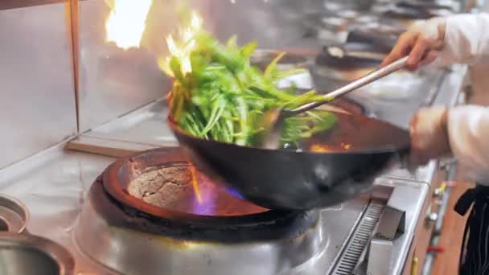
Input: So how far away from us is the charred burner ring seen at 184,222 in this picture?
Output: Around 143.2 cm.
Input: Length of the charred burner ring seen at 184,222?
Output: 38.0 cm end to end.
